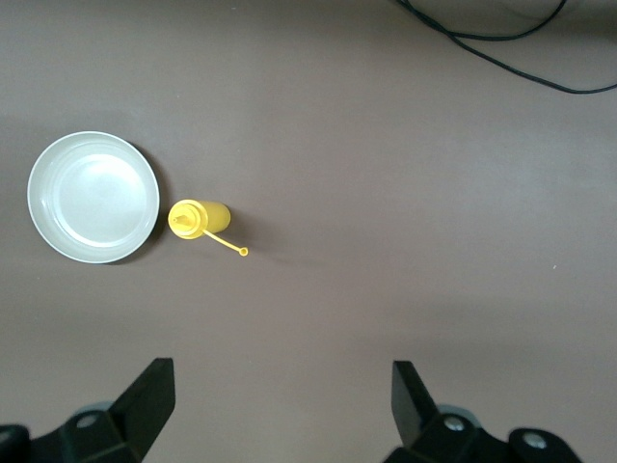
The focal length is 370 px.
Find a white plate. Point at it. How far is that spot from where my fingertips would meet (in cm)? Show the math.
Where the fingertips would meet: at (286, 368), depth ≈ 16.4 cm
White plate: at (93, 188), depth ≈ 57.6 cm
Ahead = object depth - fingertip depth = 57.6 - 16.4 = 41.2 cm
Right of the fingertips ≈ -32.8 cm
Down from the fingertips ≈ -12.9 cm
Total distance = sqrt(ahead^2 + right^2 + down^2) = sqrt(41.2^2 + (-32.8)^2 + (-12.9)^2) = 54.2 cm
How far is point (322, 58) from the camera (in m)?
0.570
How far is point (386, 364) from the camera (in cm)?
60.5
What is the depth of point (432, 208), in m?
0.588
